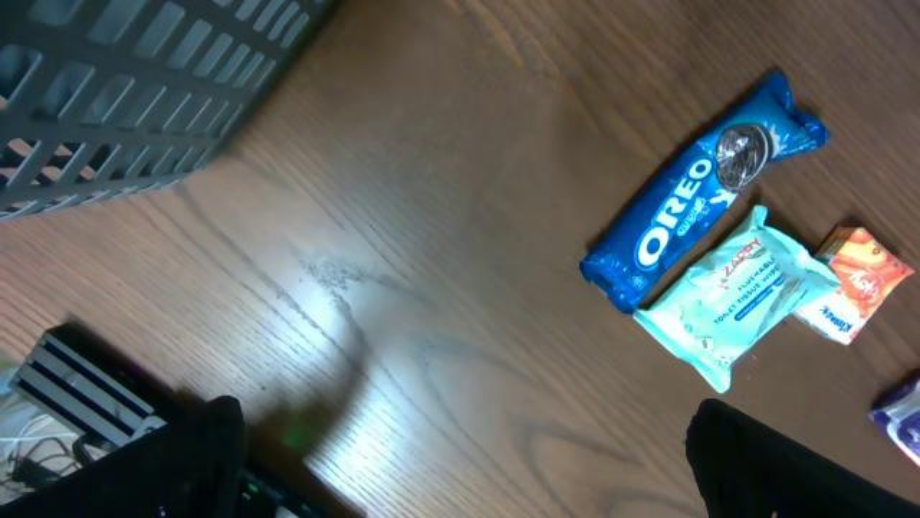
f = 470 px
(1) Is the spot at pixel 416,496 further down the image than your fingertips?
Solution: Yes.
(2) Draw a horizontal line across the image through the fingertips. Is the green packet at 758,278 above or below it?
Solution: The green packet at 758,278 appears above the fingertips in the image.
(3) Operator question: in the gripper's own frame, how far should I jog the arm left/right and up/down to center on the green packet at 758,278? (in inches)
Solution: It's 8.1 inches right and 3.2 inches down in the gripper's frame.
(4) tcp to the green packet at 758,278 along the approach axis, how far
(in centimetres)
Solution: About 21.4 centimetres, forward only.
